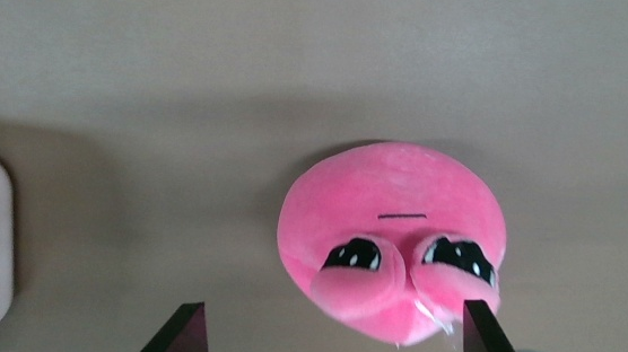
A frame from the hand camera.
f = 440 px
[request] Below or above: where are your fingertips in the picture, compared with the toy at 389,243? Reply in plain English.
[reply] The fingertips appear below the toy at 389,243 in the picture.
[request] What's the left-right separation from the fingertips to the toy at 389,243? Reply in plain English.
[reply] For the fingers to line up with the toy at 389,243, the hand should shift 0.029 metres to the right.
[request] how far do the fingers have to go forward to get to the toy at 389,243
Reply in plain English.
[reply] Depth-wise, along the approach, the toy at 389,243 lies in front of the fingers by 0.126 metres.
